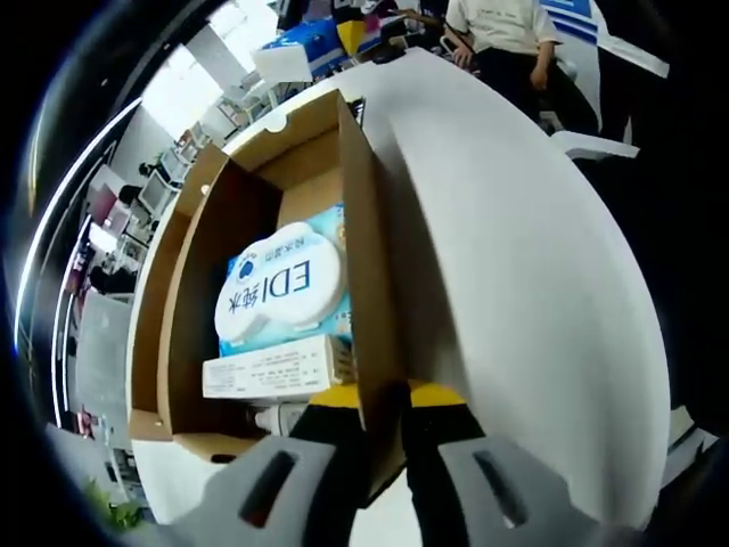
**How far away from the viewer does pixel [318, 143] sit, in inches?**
9.2 in

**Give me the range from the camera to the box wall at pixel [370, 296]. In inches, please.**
4.6 in

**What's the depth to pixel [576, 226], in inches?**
5.6 in

